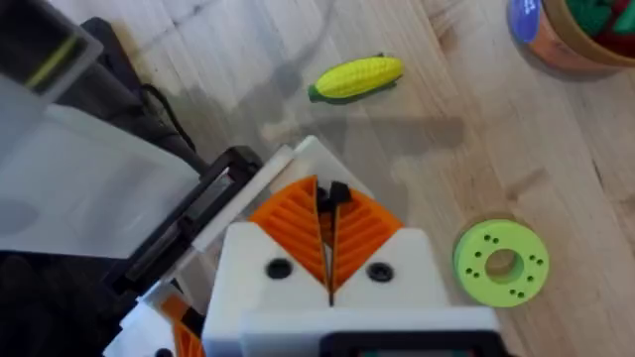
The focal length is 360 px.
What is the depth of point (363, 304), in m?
0.12
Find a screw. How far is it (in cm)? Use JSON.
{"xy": [338, 193], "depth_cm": 18.0}
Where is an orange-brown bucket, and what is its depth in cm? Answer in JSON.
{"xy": [581, 36], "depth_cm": 25.5}
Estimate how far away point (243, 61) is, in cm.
36.7
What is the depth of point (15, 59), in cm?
9.2
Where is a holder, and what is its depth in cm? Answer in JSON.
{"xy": [302, 157], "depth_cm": 19.7}
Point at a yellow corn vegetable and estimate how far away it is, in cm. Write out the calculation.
Location: (358, 76)
Edge pixels: (308, 95), (403, 63)
Span in pixels = sqrt((403 - 308)^2 + (95 - 63)^2) = 100 px
Physical span ≈ 9.4 cm
Distance from the camera = focal length * physical span / span in pixels = 360 * 9.4 / 100 = 33.8 cm
